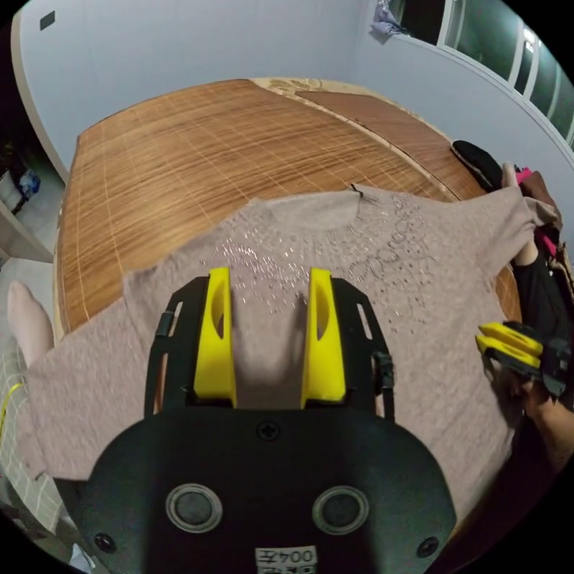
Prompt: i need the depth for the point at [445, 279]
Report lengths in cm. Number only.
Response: 32.9

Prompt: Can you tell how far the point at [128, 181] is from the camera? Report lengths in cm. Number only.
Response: 33.9

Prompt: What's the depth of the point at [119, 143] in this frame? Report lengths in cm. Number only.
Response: 41.7

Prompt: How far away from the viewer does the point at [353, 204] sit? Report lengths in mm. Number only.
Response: 371

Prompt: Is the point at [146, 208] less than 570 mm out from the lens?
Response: yep

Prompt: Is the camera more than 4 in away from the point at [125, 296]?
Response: yep

